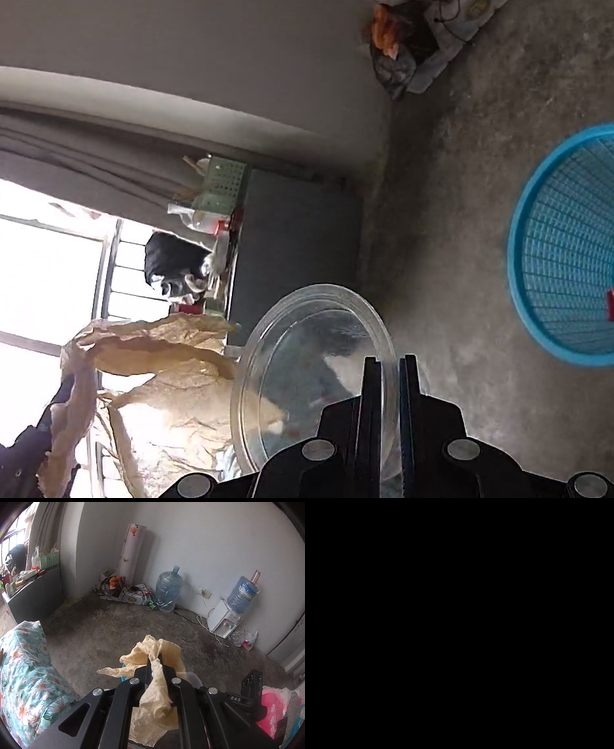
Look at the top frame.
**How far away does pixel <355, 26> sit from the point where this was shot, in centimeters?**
~135.2 centimeters

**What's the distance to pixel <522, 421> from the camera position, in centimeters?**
~58.5 centimeters

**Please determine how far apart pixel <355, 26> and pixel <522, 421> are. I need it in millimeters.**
~1395 millimeters

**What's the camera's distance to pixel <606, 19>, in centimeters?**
~52.5 centimeters

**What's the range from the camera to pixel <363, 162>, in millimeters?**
~1376 millimeters

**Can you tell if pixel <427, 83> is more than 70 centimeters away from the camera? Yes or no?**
yes

